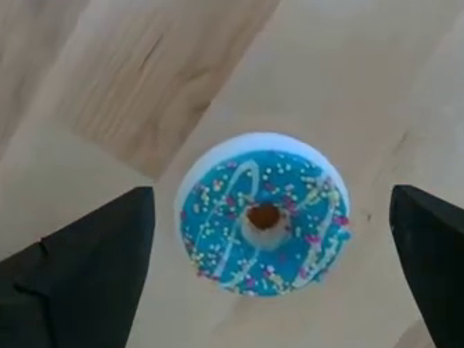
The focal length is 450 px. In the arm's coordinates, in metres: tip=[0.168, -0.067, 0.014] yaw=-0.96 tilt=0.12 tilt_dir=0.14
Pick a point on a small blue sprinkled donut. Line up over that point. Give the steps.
Small blue sprinkled donut: at (262, 204)
Going straight down, the gripper lands at: (272, 194)
Error right in the image: about -0.002 m
Error up in the image: about -0.005 m
Image right, in the arm's axes = (cos(yaw), sin(yaw)) = (cos(-0.96), sin(-0.96)) = (0.574, -0.819)
Image up, in the arm's axes = (-sin(yaw), cos(yaw)) = (0.819, 0.574)
Move = error right * image right + error up * image up = -0.002 * (0.574, -0.819) + (-0.005) * (0.819, 0.574) = (-0.005, -0.001) m
Goal = tip + move = (0.168, -0.067) + (-0.005, -0.001) = (0.163, -0.068) m
Length of the move = sqrt((-0.005)^2 + (-0.001)^2) = 0.005 m
Already lined up (within 0.02 m)? 0.005 < 0.02, so yes
